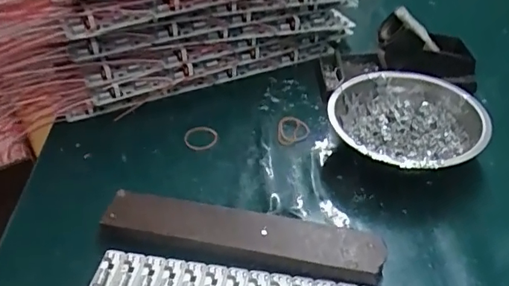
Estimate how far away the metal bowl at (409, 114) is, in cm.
40.2
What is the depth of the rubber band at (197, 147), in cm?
43.2
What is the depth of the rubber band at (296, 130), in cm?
44.1
